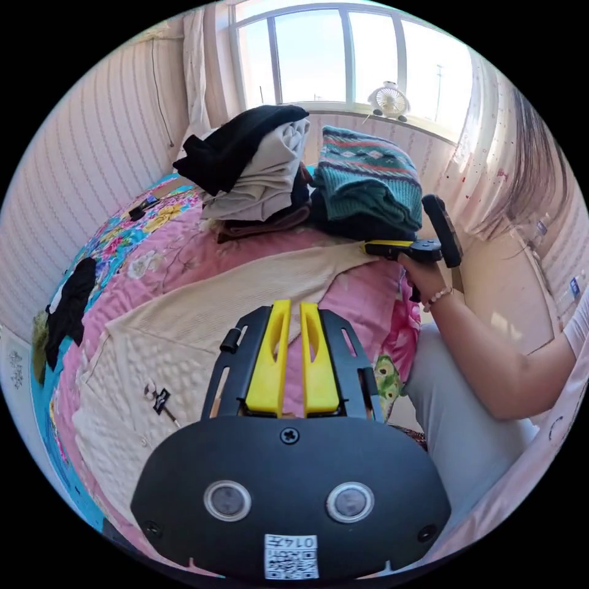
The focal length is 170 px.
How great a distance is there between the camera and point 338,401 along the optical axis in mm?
63

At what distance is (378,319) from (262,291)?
22.1cm

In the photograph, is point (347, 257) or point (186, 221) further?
point (186, 221)

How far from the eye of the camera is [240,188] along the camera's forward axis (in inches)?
12.19

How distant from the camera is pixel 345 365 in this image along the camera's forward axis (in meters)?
0.075

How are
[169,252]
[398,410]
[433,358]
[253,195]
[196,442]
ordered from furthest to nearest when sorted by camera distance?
[398,410]
[169,252]
[253,195]
[433,358]
[196,442]

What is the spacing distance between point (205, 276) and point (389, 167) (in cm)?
52.3

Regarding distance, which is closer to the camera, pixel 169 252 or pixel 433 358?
pixel 433 358

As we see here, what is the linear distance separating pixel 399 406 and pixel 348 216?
83.6 cm

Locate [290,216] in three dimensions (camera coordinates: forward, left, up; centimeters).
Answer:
(39.9, 1.4, 21.0)

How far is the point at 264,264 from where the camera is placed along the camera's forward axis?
0.355 m

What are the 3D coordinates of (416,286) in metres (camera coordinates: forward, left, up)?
(0.267, -0.218, 0.027)

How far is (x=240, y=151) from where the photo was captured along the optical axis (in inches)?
9.32

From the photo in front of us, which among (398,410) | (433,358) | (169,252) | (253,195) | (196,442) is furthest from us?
(398,410)

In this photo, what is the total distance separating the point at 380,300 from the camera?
316mm

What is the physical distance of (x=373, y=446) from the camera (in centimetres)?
4.0

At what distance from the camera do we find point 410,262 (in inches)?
10.31

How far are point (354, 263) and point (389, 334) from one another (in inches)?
6.43

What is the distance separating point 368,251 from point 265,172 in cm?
26.5

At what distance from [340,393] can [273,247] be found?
0.383 m

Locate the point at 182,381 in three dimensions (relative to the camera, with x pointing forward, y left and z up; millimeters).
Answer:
(232, 189, -133)

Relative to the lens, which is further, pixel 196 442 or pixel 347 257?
pixel 347 257

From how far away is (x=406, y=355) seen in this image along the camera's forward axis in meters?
0.278
